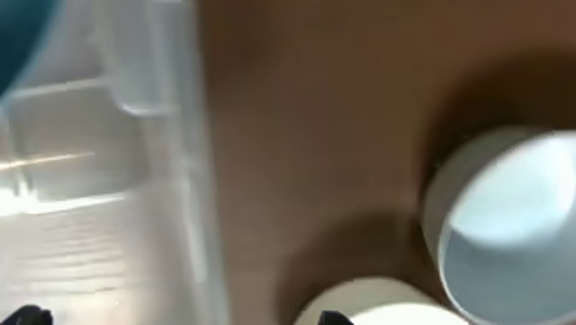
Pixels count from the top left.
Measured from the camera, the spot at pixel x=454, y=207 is 33.7 centimeters away.
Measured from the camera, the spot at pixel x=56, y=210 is 31.0 centimeters away.
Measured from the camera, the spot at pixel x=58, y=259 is 32.2 centimeters away.
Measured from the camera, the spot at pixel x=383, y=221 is 36.7 centimeters away.
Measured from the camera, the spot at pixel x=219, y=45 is 30.1 centimeters away.
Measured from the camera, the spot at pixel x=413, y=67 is 33.4 centimeters away.
